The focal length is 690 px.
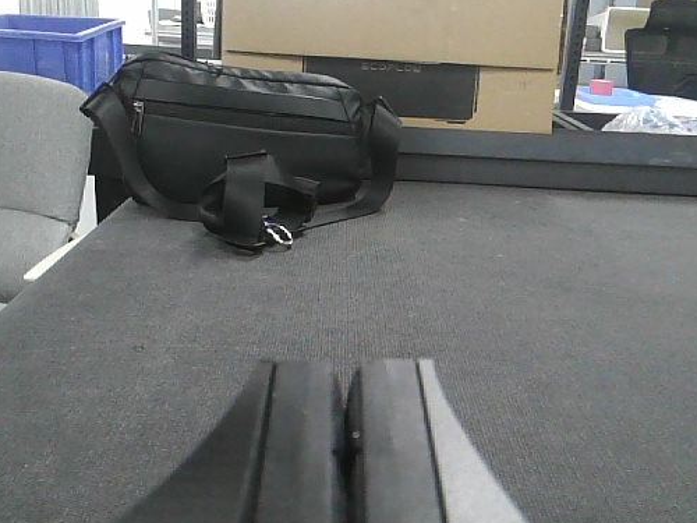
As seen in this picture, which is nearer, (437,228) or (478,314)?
(478,314)

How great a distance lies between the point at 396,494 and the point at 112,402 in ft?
1.217

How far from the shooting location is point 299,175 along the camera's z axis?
2.565ft

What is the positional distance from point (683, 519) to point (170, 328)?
13.38 inches

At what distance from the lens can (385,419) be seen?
9.4 cm

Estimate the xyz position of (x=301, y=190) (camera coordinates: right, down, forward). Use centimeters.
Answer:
(-4.8, -7.4, 70.5)

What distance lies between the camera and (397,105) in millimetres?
910

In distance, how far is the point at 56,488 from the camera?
0.348 metres

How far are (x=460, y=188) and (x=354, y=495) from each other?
84.4 centimetres

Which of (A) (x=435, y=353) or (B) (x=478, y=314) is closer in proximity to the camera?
(A) (x=435, y=353)

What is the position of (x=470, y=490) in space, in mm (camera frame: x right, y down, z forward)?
(14, 26, 83)

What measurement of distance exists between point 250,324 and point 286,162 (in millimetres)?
301

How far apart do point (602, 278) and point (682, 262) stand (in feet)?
0.352

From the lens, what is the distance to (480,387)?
1.472 ft

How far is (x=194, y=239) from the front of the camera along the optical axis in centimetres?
68.7

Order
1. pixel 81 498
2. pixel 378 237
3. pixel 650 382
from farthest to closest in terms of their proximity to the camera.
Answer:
pixel 378 237, pixel 650 382, pixel 81 498

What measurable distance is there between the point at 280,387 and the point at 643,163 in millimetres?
921

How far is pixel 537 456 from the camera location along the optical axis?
1.266ft

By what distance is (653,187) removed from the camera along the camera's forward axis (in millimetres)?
931

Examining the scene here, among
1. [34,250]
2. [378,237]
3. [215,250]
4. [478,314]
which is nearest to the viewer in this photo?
[478,314]

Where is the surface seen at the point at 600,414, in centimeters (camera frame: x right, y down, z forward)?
(15.1, 9.2, 42.8)

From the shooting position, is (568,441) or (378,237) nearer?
(568,441)

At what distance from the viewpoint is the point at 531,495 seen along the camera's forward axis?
35.8 centimetres
